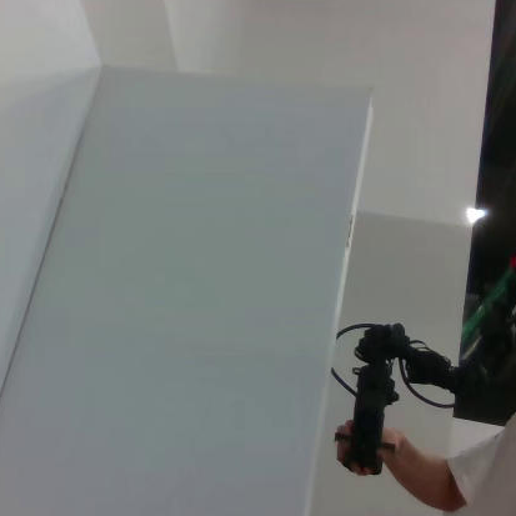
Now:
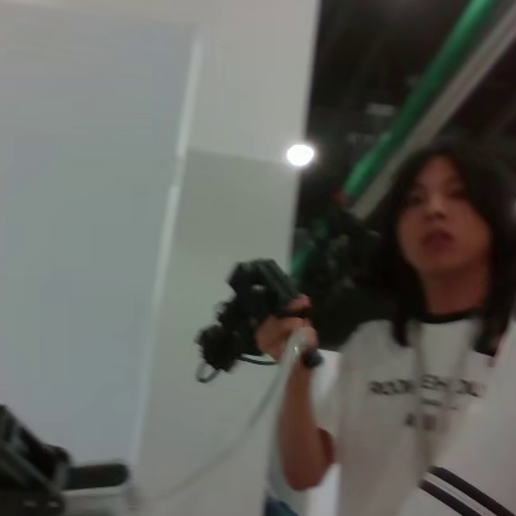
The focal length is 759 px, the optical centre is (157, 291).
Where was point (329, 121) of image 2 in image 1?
[504, 182]
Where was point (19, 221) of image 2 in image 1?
[194, 282]
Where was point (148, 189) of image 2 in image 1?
[321, 251]
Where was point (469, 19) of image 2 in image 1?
out of view
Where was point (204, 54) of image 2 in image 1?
[371, 118]
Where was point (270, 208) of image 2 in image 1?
[442, 272]
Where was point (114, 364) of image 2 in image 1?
[285, 425]
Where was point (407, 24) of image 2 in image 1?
out of view
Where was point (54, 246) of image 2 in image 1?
[227, 307]
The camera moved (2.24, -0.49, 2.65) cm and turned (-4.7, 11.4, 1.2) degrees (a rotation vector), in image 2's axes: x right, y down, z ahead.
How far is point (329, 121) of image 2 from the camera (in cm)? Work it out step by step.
In image 1: (504, 182)
Lens distortion: small
Corrected for the turn = (504, 182) rotated by (4.7, -11.4, -1.2) degrees = (335, 121)
Parallax in x = 335 - 329 = 6 px, too small to triangulate
Depth ≈ 534.0 cm
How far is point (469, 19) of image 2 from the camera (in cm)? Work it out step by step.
In image 1: out of view, so can't triangulate
Depth ≈ 359.0 cm
